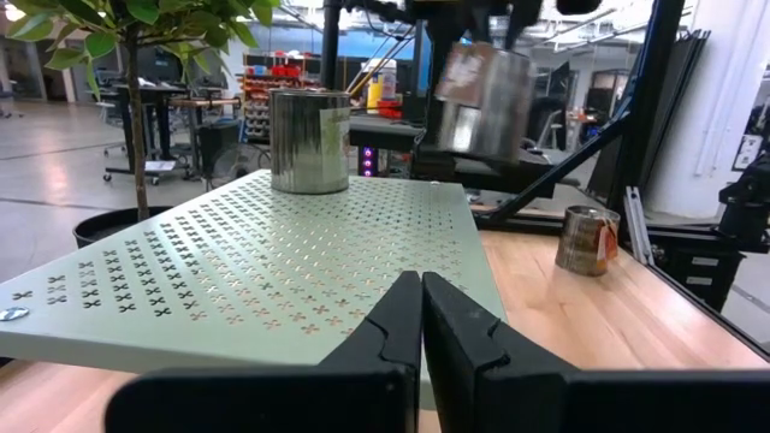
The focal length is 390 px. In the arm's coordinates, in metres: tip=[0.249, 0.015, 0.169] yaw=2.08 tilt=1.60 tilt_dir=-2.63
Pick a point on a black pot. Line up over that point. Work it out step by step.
Black pot: pixel (108, 223)
Where the gripper would land: (411, 414)
Gap right in the image ≈ -0.312 m
Gap up in the image ≈ 0.299 m
Image right, in the arm's axes = (cos(yaw), sin(yaw)) = (cos(2.08), sin(2.08)) = (-0.487, 0.873)
Image up, in the arm's axes = (-sin(yaw), cos(yaw)) = (-0.873, -0.487)
Move = gap right · image right + gap up · image up = -0.312 · (-0.487, 0.873) + 0.299 · (-0.873, -0.487) = (-0.109, -0.418) m
Target = tip + move = (0.249, 0.015) + (-0.109, -0.418) = (0.140, -0.403) m
Distance to move = √((-0.109)² + (-0.418)²) = 0.432 m
Lined up before the move (within 0.02 m)? 0.432 ≥ 0.02, so no
